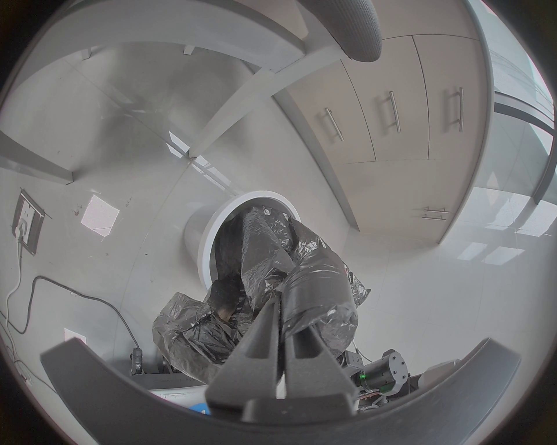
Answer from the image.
Relative to the camera, point (357, 199) sits at a depth of 86.4 cm.
In terms of distance to the camera, between point (175, 165) and point (234, 132) the larger belongs to point (234, 132).
The estimated depth of point (335, 90) from the camera is 37.7 cm.
When point (385, 250) and point (335, 89) are compared by camera distance, the farther is point (385, 250).
